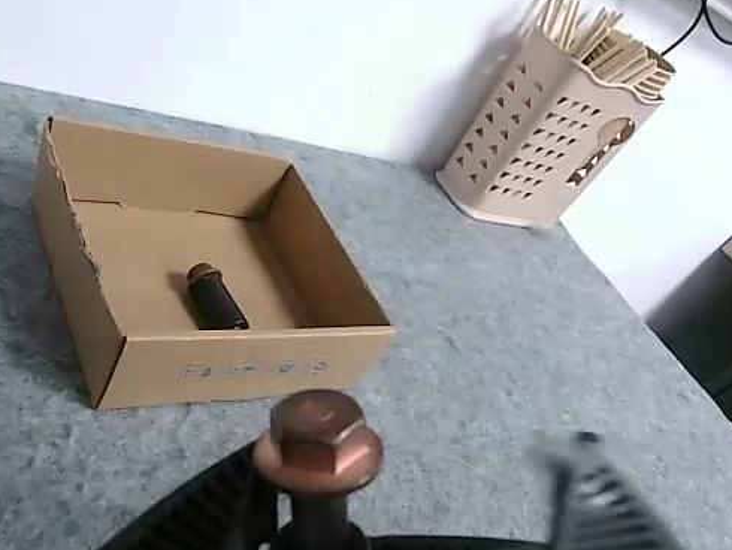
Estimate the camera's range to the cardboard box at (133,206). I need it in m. The cardboard box at (133,206) has a depth from the camera of 0.402 metres.
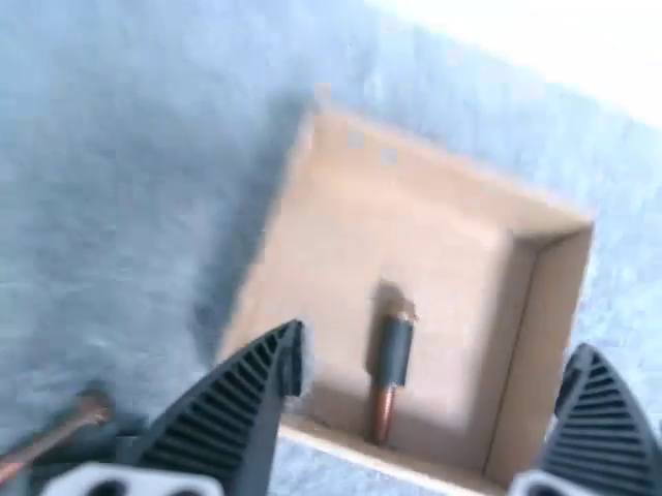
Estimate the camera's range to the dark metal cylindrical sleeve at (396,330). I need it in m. The dark metal cylindrical sleeve at (396,330) has a depth from the camera of 0.243 metres.
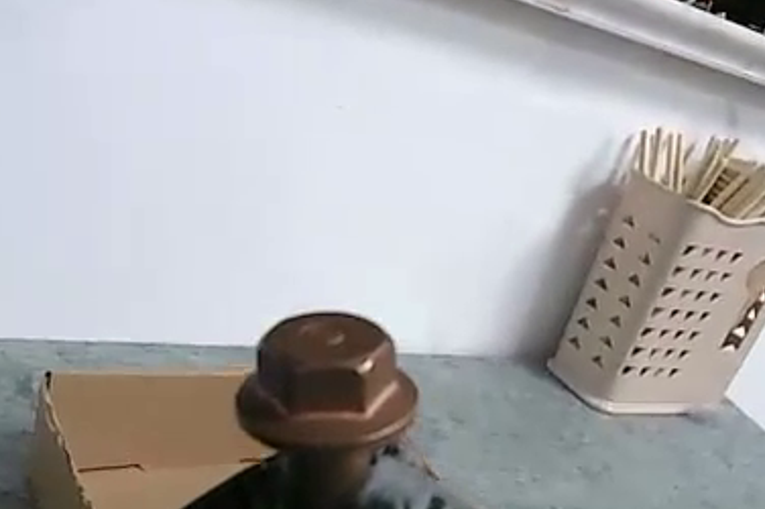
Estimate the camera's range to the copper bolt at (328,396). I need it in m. The copper bolt at (328,396) has a depth from the camera of 0.103 metres.
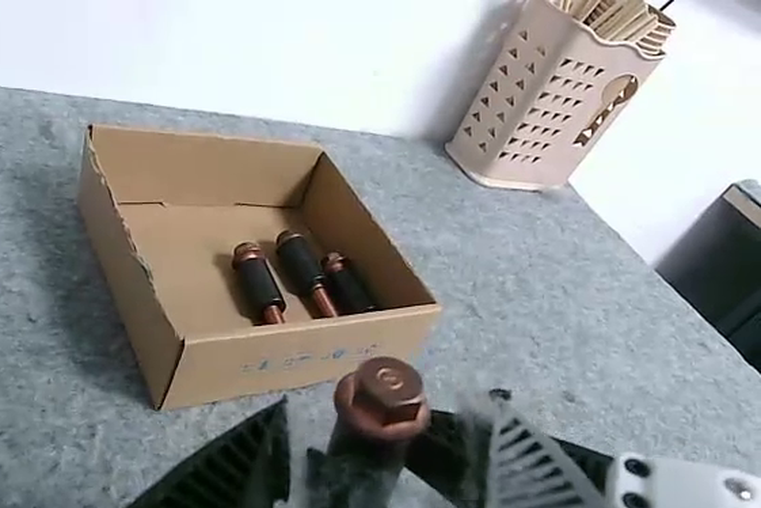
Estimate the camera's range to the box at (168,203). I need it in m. The box at (168,203) has a depth from the camera of 0.377 metres.
